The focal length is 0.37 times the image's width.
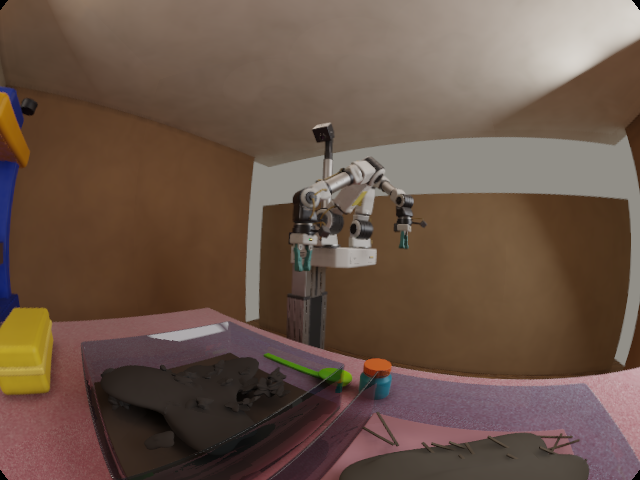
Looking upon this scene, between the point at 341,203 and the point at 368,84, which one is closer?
the point at 341,203

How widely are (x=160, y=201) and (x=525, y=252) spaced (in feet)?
11.011

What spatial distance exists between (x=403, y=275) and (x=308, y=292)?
1320mm

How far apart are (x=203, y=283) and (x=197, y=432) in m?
2.292

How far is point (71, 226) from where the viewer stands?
1139 millimetres

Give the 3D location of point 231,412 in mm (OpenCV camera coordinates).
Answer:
(-167, 326, 344)

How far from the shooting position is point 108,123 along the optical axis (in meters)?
1.305

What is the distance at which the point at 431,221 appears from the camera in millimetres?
2035

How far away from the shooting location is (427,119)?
1.718m

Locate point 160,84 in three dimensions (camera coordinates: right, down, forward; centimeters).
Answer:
(-117.6, -114.7, 120.4)

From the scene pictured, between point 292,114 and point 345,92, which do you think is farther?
point 292,114

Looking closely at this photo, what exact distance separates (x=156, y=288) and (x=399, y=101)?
2646 mm

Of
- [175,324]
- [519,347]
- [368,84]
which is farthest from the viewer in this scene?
[519,347]

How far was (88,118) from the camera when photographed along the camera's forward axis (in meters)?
1.125

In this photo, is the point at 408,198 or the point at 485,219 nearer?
the point at 408,198

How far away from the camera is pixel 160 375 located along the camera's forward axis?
0.384 m

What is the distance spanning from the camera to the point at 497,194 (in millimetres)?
1694

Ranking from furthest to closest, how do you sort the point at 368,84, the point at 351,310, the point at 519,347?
the point at 351,310 > the point at 519,347 > the point at 368,84

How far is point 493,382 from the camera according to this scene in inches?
18.97

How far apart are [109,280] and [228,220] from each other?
1479 mm

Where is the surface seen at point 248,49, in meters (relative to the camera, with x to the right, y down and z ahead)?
(-0.420, -1.120, 1.036)

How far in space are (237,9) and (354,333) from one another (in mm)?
2810

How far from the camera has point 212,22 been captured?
0.775 metres
